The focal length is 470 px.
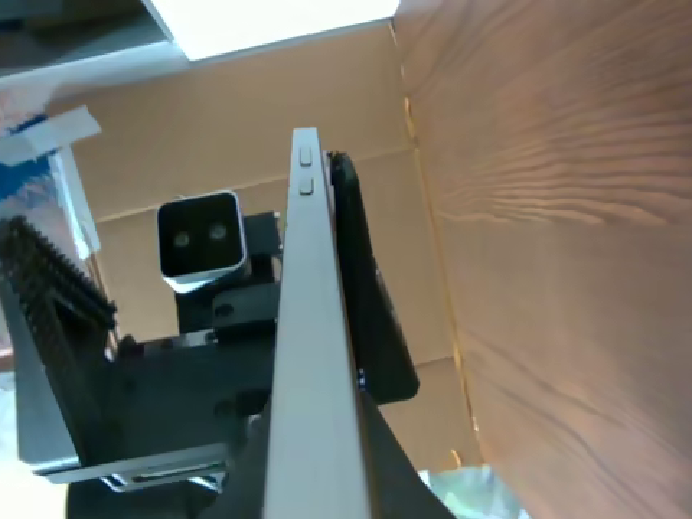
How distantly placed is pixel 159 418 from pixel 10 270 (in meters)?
0.067

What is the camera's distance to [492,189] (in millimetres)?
558

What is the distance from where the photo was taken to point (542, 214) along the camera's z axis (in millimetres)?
462

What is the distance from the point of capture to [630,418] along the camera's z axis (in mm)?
403

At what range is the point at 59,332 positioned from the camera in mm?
147

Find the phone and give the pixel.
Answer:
(307, 374)

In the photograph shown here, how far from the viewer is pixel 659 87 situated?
0.300m

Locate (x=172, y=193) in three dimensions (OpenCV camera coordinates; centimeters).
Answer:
(-29.3, -11.0, 76.4)

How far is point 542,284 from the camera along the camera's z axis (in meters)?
0.493

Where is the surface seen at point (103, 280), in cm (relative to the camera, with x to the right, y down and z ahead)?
(-41.4, 3.6, 76.2)

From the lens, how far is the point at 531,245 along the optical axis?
498mm

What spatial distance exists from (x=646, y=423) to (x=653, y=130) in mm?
227

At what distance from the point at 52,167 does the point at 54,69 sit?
0.530 feet

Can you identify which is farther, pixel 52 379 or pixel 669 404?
pixel 669 404

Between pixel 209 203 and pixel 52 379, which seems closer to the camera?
pixel 52 379

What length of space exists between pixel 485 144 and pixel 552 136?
0.438 ft

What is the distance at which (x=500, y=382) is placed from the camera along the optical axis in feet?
2.181

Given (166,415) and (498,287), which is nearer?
(166,415)
